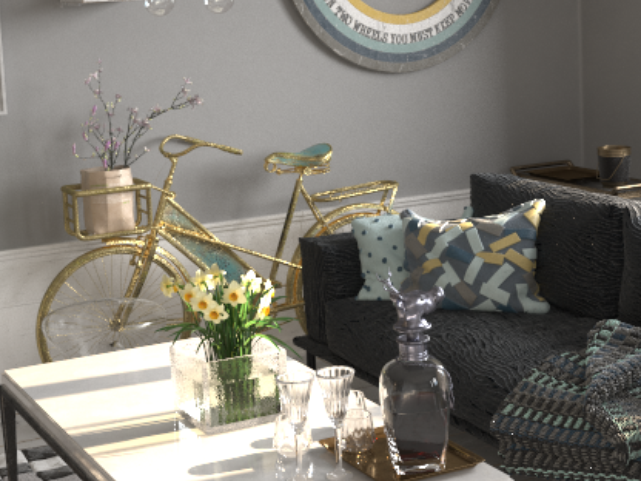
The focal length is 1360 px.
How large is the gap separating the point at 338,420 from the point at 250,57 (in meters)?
2.75

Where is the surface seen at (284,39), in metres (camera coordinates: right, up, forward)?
(-0.14, 0.80, 5.41)

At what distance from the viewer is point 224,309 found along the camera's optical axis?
3.28 metres

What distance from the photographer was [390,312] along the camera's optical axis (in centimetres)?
467

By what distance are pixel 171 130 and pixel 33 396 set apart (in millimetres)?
1906

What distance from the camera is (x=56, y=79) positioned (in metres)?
5.03

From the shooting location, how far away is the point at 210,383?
3156 millimetres

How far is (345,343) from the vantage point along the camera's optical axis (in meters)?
4.66

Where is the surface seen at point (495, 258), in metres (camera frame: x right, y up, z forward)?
(0.58, -0.06, 4.51)

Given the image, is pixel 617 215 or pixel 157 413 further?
pixel 617 215

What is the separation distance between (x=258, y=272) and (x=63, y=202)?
904mm

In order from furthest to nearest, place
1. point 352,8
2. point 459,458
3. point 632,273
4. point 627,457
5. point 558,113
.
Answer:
point 558,113 > point 352,8 > point 632,273 > point 627,457 > point 459,458

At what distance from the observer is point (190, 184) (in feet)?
17.5

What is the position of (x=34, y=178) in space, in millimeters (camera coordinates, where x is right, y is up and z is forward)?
(-1051, 233, 5055)

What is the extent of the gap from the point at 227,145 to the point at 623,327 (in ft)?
6.76

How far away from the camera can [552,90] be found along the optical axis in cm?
603

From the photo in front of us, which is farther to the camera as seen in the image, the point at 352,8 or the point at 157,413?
the point at 352,8

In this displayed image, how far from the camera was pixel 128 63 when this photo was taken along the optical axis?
514 centimetres

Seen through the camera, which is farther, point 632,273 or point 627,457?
point 632,273

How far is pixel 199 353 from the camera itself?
11.0 ft

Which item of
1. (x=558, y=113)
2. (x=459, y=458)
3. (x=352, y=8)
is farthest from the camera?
(x=558, y=113)

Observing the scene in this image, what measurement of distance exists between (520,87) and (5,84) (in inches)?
88.8

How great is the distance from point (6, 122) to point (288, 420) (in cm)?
252
